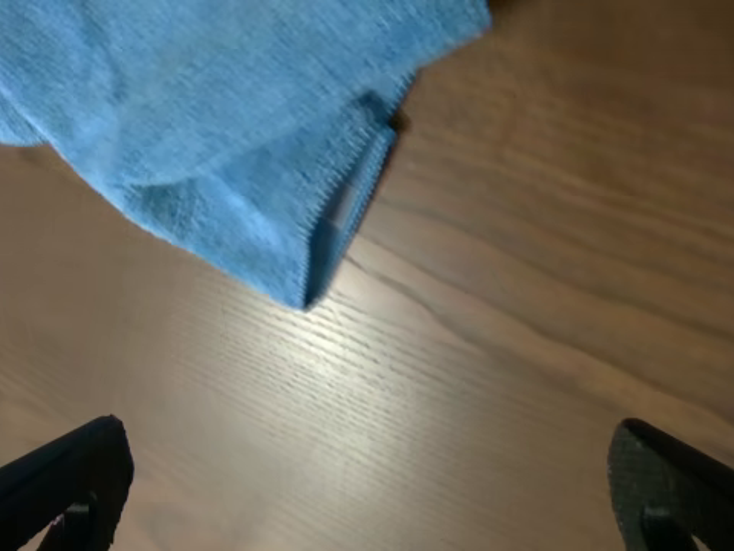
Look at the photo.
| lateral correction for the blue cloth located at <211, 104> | 6.7 centimetres to the left |
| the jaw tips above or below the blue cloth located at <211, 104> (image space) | below |
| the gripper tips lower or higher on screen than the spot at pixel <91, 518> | higher |
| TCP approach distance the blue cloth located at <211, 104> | 15.6 centimetres |
